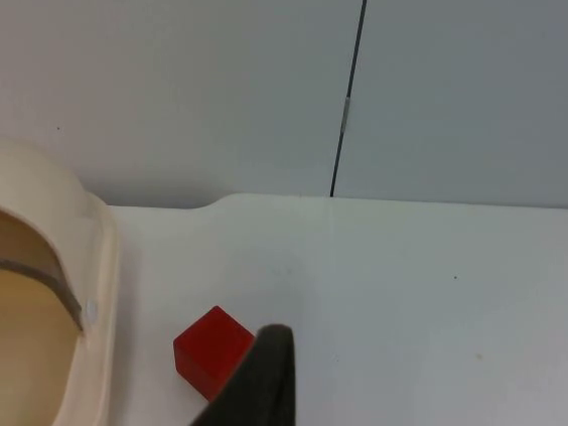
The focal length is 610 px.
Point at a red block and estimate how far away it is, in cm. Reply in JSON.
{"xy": [209, 348], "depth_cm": 50.0}
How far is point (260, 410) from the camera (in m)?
0.081
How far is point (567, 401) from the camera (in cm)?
55.7
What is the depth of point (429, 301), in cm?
62.0
